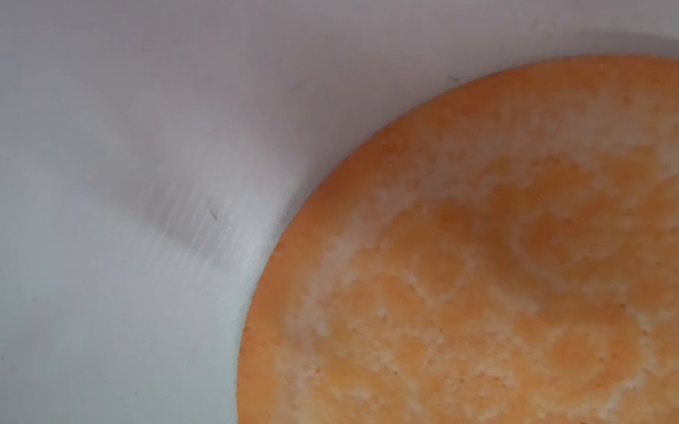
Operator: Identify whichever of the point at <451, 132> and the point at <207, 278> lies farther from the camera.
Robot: point at <207, 278>
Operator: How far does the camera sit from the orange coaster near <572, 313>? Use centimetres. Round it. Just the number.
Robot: 11
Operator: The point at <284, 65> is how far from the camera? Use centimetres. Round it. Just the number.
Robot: 12
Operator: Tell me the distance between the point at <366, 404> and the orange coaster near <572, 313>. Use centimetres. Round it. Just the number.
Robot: 7
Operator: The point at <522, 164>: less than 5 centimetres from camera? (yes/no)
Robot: No
